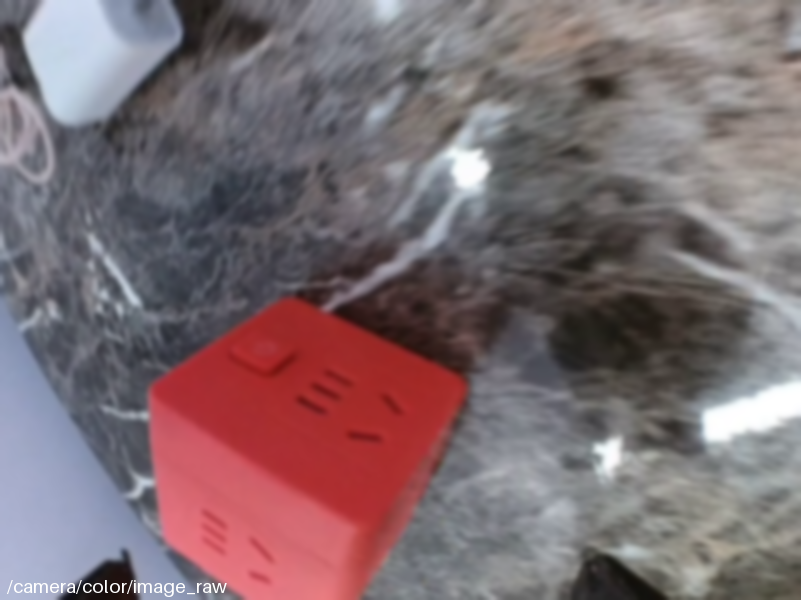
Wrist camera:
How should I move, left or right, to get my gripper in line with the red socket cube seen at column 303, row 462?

Left

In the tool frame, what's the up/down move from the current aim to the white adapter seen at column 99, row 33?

4.3 inches up

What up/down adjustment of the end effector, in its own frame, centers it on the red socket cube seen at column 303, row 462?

0.7 inches up

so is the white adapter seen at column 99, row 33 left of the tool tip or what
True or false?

True

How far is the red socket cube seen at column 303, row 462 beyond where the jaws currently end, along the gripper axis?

Around 0.8 inches

